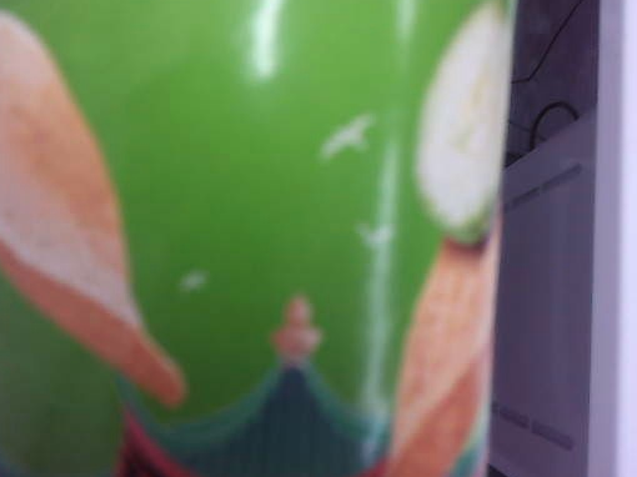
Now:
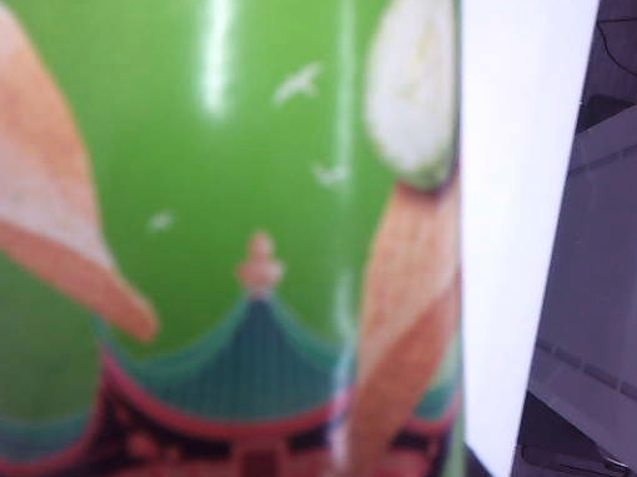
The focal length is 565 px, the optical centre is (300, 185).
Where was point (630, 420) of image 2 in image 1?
[542, 457]
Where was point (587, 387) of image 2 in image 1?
[504, 429]
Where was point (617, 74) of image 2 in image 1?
[513, 129]
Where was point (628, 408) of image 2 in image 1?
[540, 446]
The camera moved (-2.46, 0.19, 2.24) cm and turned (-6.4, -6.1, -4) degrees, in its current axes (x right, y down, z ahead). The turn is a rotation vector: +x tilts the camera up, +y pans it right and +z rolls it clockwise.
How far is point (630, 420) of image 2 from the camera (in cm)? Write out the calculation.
Match in image 1: (542, 457)
Lens distortion: small
With the camera's turn undone = (542, 457) rotated by (6.4, 6.1, 4) degrees = (585, 412)
Shift in x = 585 - 630 = -45 px
Pixels from centre = 585 - 300 = 285 px
Depth = (focal length * move right - pixels from centre * move ahead) / shift = (565 * (-2.46) - 285 * 2.24) / (-45) = (-1389.9 - 638.4) / (-45) = -2028.3 / (-45) = 45.1 cm
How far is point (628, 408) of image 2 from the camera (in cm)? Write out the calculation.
Match in image 1: (540, 446)
Lens distortion: small
With the camera's turn undone = (540, 446) rotated by (6.4, 6.1, 4) degrees = (584, 402)
Shift in x = 584 - 628 = -44 px
Pixels from centre = 584 - 300 = 284 px
Depth = (focal length * move right - pixels from centre * move ahead) / shift = (565 * (-2.46) - 284 * 2.24) / (-44) = (-1389.9 - 636.16) / (-44) = -2026.06 / (-44) = 46.0 cm
